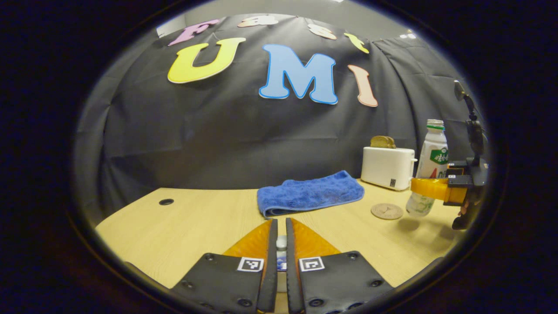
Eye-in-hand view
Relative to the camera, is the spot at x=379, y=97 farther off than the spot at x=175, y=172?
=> Yes
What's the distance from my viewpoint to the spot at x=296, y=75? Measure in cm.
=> 48.7 cm
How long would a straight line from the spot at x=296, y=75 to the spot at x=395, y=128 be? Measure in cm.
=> 66.2 cm
